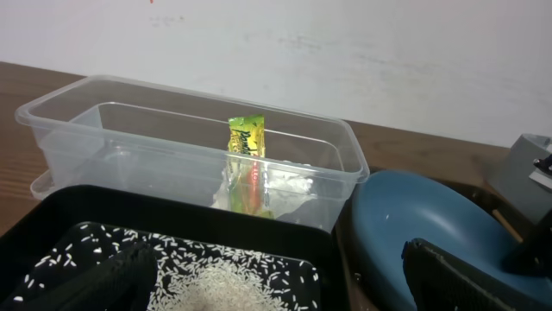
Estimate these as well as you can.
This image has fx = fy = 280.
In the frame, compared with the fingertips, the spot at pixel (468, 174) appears higher.
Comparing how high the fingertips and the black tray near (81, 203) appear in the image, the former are lower.
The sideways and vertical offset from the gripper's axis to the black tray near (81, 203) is 19 cm left and 8 cm down.
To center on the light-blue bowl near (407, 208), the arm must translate right.
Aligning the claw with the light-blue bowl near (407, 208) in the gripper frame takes 17 cm right and 15 cm down.
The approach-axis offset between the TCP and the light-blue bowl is 23 cm.
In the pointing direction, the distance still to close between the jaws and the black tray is 15 cm.
